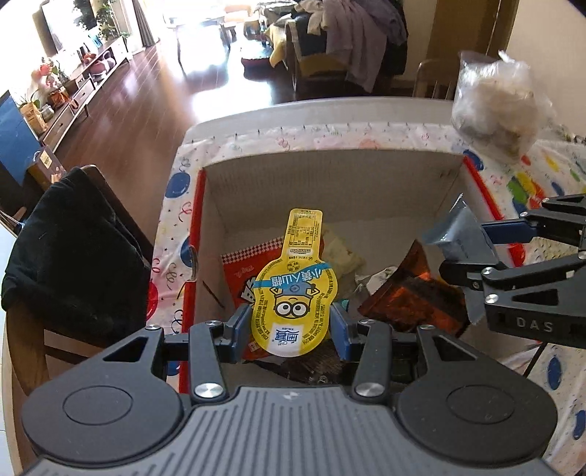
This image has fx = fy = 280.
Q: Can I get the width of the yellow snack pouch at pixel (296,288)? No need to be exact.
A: The yellow snack pouch at pixel (296,288): about 0.05m.
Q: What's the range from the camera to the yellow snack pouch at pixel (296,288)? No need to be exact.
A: That's 0.17m.
